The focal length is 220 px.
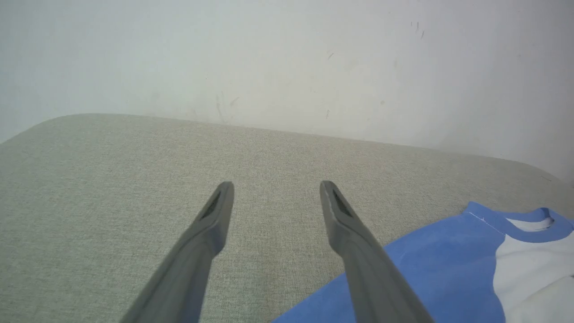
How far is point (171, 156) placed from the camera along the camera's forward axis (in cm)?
29.5

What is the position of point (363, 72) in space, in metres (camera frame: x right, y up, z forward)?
(0.172, 0.226, 0.491)

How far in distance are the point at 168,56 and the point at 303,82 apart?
11.72 inches

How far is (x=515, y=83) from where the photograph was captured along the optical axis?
507 millimetres

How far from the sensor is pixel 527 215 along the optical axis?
11.33 inches

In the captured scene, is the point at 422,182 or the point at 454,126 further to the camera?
the point at 454,126

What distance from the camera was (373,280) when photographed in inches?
2.41

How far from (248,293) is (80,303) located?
11.8 cm

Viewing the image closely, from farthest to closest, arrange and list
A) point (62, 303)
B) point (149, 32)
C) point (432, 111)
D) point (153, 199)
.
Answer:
point (432, 111), point (149, 32), point (153, 199), point (62, 303)

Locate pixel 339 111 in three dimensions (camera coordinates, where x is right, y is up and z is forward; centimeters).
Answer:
(13.2, 15.2, 54.9)

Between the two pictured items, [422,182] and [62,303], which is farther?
[422,182]

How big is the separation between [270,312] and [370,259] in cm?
13.4

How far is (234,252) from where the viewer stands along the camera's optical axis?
0.20 m

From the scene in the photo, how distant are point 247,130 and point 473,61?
53.2 cm

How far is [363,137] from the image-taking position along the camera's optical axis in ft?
1.94

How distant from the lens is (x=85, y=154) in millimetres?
277

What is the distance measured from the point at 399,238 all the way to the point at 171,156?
0.30 m

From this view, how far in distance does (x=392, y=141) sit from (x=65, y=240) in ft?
2.16

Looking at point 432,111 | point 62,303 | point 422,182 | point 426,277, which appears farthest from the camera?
point 432,111

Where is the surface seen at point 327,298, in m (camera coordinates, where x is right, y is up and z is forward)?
(0.031, -0.098, 0.168)

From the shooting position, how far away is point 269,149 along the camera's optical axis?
0.35 meters

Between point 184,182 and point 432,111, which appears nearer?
point 184,182

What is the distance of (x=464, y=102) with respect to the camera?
0.54 meters
